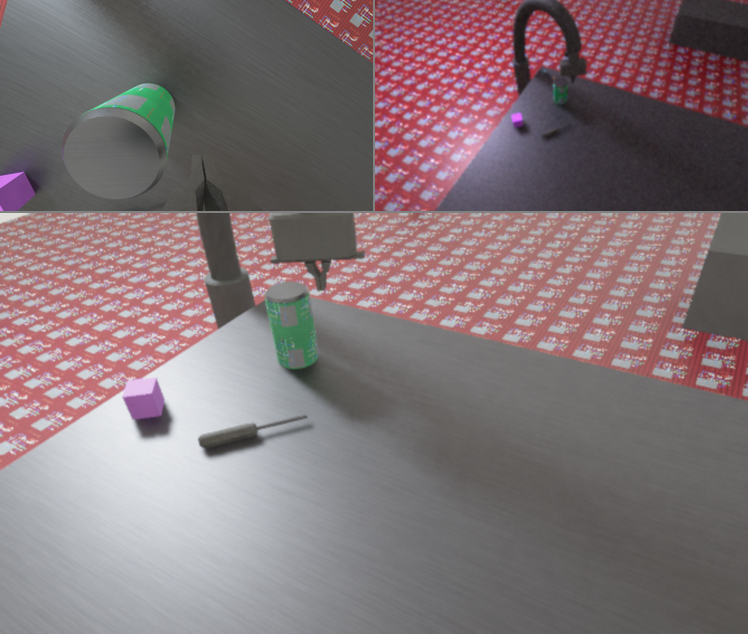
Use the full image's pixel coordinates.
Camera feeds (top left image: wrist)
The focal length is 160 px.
Prompt: Quick sanity check: is the block closer than 10 cm to the end effector tips?
Response: No.

